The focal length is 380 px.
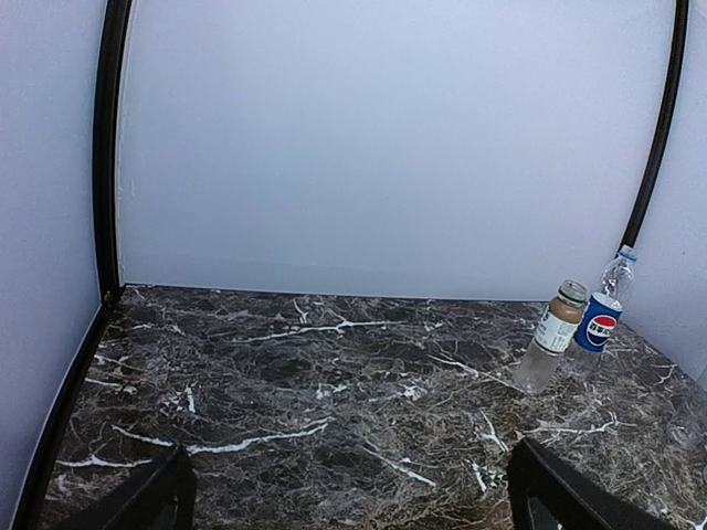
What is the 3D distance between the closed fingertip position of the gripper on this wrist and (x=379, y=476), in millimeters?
282

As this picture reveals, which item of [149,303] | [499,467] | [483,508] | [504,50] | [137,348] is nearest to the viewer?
[483,508]

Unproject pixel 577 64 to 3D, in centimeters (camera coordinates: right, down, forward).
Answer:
(47.9, -41.4, 60.2)

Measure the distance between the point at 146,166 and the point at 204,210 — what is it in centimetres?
11.9

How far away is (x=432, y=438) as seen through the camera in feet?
1.27

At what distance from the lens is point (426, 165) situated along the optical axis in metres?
0.62

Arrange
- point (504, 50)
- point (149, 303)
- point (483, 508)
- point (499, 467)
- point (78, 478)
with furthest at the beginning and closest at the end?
point (504, 50), point (149, 303), point (499, 467), point (483, 508), point (78, 478)

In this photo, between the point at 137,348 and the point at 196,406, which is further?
the point at 137,348

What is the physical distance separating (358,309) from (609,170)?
2.266 ft

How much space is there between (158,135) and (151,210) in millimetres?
120

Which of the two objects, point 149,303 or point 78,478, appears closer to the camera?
point 78,478

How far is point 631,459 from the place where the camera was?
1.195ft

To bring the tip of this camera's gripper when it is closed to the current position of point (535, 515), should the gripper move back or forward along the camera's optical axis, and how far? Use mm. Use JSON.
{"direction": "back", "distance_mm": 17}

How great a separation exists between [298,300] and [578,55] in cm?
74.0

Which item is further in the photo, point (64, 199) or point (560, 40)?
point (560, 40)

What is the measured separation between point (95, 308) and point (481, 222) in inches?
27.75

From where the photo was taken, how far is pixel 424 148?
0.61 m

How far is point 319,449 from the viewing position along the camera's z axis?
1.148 ft

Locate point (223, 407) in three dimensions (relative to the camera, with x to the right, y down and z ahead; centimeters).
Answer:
(-13.0, 15.2, 37.4)

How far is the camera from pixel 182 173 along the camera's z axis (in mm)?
534

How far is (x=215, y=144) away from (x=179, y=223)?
14.0 cm

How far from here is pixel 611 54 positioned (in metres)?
0.60

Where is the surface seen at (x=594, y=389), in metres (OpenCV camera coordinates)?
(0.415, 0.204, 0.511)

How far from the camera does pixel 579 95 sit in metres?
0.63

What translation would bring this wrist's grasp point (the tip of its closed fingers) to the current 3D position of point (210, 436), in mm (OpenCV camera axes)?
(-135, 115, 242)

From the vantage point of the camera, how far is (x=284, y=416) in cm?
38.2

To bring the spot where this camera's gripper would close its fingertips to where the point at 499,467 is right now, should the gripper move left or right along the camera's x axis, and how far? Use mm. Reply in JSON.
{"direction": "right", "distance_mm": 169}
